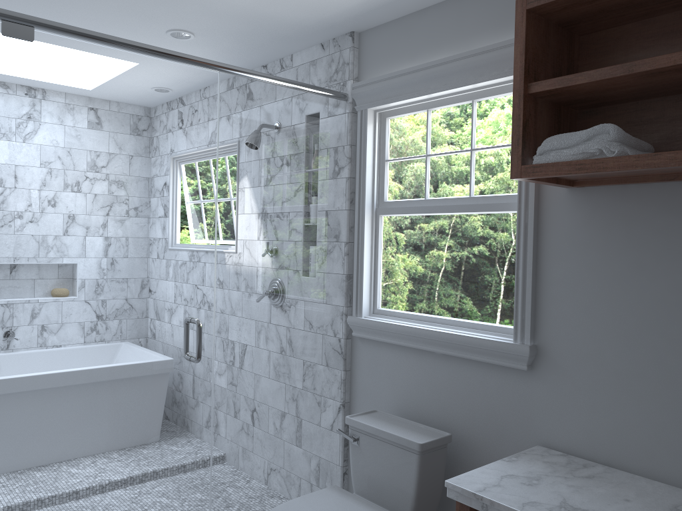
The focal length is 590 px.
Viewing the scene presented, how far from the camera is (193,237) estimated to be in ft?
21.5

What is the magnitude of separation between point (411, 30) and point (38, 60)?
540 centimetres

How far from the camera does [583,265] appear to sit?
2067 mm

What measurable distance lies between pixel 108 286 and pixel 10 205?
4.05ft

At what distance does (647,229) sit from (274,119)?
210 inches

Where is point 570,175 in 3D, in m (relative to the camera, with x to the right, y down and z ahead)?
(0.68, -0.24, 1.74)

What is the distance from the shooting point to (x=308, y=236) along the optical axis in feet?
20.1

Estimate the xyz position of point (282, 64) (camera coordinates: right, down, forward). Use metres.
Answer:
(-0.34, -1.10, 3.39)

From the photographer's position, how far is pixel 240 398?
5372mm

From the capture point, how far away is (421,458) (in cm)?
229

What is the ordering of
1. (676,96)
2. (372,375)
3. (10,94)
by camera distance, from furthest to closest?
(10,94)
(372,375)
(676,96)

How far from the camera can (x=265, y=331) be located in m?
5.56

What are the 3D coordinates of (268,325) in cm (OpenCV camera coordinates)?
(-69, 66, 558)

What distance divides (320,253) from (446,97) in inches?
140

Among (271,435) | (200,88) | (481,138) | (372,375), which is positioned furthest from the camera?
(481,138)

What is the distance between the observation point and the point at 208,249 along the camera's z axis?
6.15 meters

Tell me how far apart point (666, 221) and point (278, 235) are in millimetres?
4496

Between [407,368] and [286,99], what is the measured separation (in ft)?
15.9

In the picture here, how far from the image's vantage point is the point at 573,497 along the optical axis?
5.67 feet

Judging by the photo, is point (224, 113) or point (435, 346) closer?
point (435, 346)

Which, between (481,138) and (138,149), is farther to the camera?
(481,138)

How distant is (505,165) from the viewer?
574 inches

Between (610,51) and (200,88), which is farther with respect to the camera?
(200,88)
